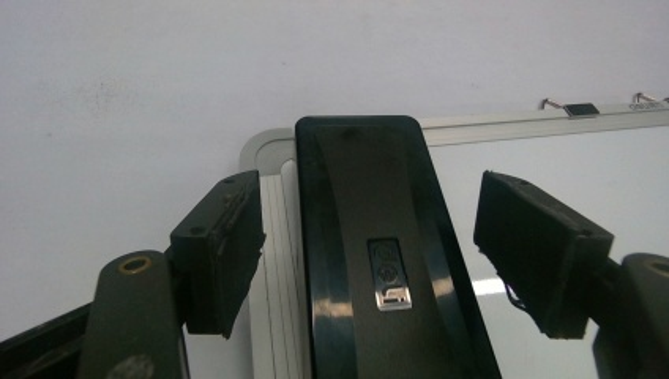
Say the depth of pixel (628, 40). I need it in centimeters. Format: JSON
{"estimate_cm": 25.5}
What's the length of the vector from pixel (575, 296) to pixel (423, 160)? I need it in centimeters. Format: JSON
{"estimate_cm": 5.6}
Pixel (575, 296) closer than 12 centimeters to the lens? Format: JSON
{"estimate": true}
